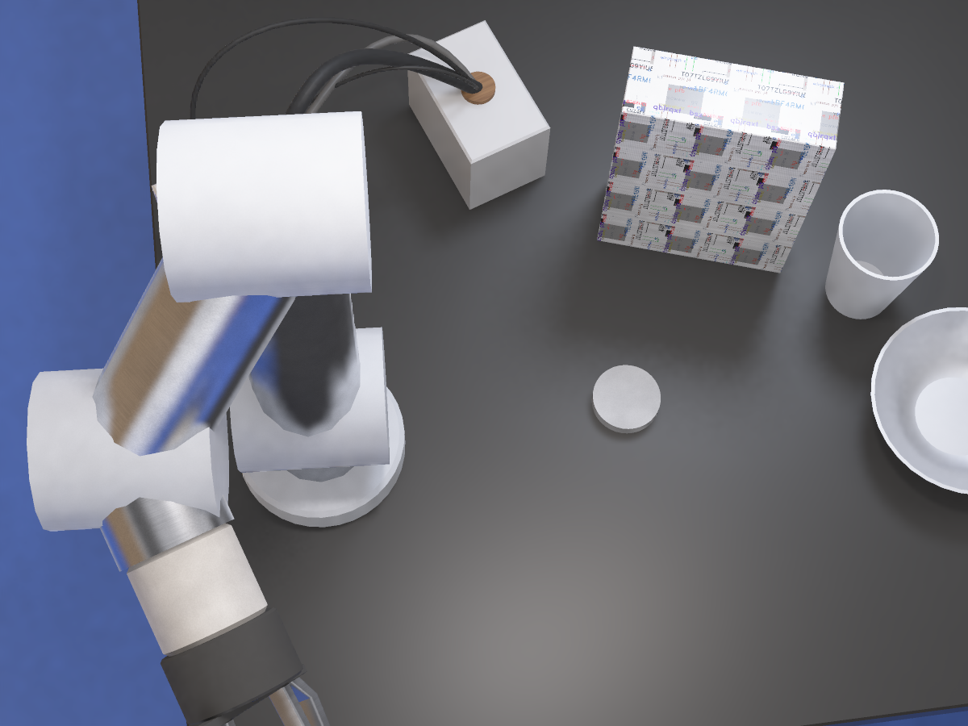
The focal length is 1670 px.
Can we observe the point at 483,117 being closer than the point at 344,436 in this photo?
No

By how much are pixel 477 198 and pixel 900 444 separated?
0.409 m

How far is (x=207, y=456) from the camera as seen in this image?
103.3 cm

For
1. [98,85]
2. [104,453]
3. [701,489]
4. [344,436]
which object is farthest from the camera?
[98,85]

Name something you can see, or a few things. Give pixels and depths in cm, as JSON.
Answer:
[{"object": "box", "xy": [717, 158], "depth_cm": 126.9}]

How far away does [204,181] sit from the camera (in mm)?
906

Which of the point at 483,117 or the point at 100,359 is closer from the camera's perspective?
the point at 483,117

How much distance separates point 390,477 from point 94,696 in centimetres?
90.0

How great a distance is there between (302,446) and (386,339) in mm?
206

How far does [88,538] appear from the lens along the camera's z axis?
6.994 feet

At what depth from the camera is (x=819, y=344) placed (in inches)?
55.38

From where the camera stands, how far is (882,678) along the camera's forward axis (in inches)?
51.37

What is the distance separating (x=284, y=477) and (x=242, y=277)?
0.415 m

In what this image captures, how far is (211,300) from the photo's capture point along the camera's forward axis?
954 mm

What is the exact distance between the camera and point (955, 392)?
1.389 metres

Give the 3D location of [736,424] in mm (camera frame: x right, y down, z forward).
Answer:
(209, 51, 1379)

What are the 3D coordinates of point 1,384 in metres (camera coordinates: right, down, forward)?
(-0.638, 0.028, 2.205)

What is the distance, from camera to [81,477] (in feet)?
3.382
